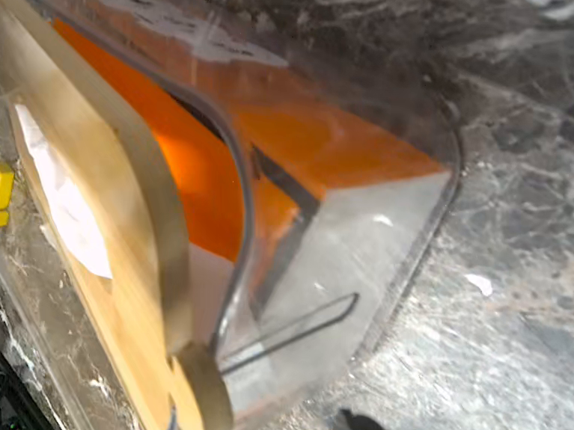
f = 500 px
line length the surface at <376, 378> to the surface at <540, 18>: 0.13 meters
range the surface at <510, 129> to the surface at <512, 54>: 0.02 meters
depth of the surface at <483, 355>: 0.20 meters
Euclidean the surface at <483, 355>–the surface at <565, 392>: 0.02 meters
lens-to-surface at <512, 54> distance: 0.17 meters
estimated depth of the surface at <540, 18>: 0.17 meters
